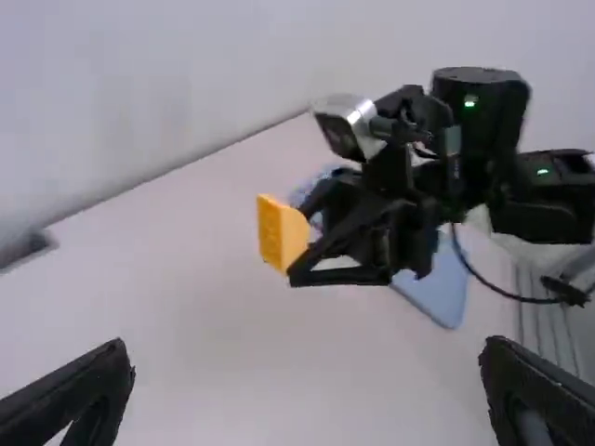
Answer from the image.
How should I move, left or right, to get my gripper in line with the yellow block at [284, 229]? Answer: left
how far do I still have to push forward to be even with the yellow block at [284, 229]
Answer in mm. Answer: 131 millimetres
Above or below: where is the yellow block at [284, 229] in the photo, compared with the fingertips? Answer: above
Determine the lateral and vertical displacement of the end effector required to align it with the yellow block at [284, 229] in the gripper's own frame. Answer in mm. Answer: 14 millimetres left, 28 millimetres down
